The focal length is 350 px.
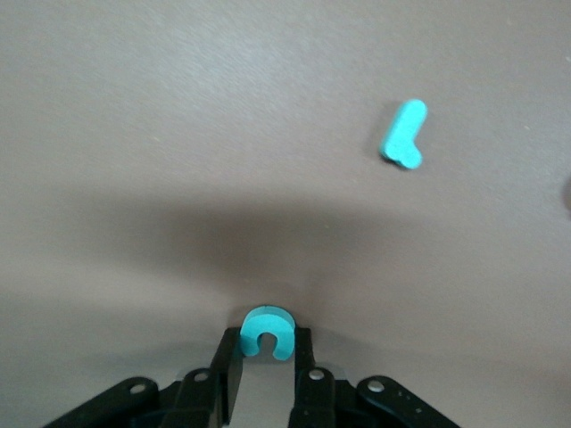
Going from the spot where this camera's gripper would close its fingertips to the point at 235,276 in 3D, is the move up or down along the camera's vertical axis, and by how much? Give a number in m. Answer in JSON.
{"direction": "up", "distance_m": 0.037}

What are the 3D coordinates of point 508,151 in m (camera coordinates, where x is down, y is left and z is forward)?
(-0.030, -0.097, 0.151)

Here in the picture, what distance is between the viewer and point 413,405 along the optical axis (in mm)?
100

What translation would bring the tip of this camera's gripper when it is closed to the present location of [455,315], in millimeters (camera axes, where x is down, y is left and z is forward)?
(-15, -91, 1)

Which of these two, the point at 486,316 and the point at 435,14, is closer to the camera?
the point at 435,14

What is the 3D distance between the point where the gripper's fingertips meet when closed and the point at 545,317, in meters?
0.139

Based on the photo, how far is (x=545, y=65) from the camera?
146mm

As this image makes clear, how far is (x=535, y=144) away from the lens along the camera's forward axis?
5.98 inches

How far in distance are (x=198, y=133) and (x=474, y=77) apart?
11.7 centimetres

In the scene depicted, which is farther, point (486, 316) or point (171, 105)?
point (486, 316)

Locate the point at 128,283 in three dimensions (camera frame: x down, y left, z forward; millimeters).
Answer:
(28, 68, 146)

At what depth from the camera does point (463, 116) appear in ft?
0.481

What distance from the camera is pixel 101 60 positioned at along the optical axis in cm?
12.8

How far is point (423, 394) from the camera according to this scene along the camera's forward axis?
0.565ft

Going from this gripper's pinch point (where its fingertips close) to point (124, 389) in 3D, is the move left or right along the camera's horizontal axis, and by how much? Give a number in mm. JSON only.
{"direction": "left", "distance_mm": 41}

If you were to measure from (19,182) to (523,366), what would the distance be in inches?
9.67

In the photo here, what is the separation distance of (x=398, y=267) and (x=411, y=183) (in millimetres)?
38

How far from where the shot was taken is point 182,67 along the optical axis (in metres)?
0.132

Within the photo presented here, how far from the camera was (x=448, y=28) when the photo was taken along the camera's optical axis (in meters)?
0.139

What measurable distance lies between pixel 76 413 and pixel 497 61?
0.196m

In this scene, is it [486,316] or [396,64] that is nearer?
[396,64]

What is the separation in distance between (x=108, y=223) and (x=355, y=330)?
118 millimetres

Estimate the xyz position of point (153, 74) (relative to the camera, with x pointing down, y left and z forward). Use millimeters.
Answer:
(-55, 52, 131)

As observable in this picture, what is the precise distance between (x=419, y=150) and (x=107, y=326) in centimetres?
15.5

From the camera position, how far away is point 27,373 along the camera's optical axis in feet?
0.490
